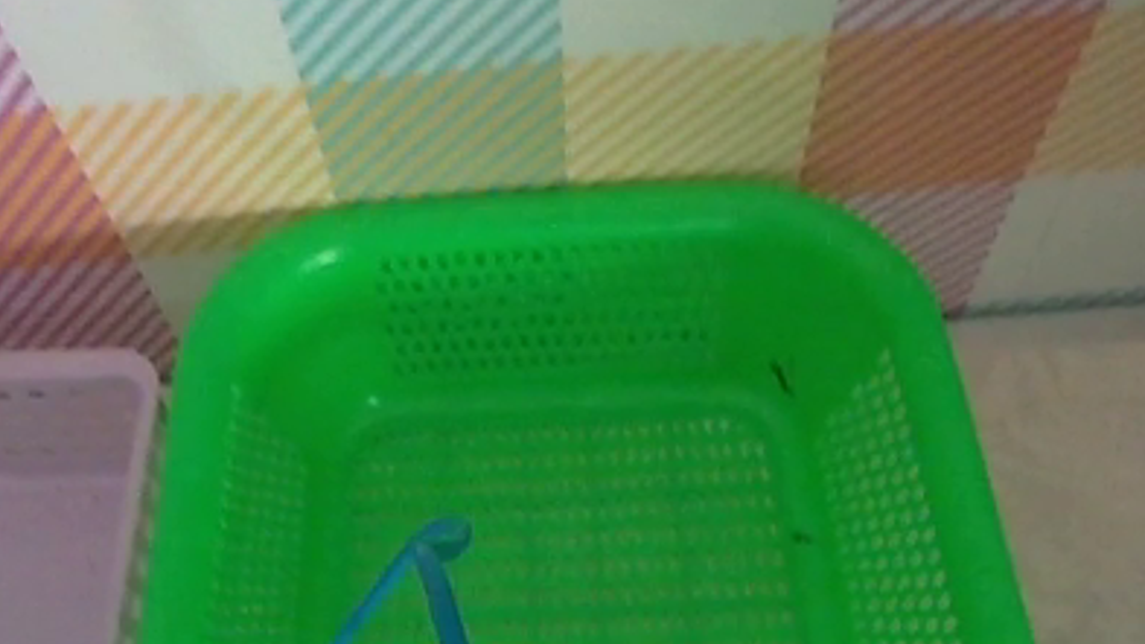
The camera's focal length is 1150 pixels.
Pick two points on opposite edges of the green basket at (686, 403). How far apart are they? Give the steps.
Actual size ≈ 27.4 cm
Edges: (173, 420), (1021, 606)
Size in the image = √((1021 - 173)² + (606 - 420)²) = 868 px
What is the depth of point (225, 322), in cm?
41.5
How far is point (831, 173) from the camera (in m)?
0.43
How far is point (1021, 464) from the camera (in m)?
0.46
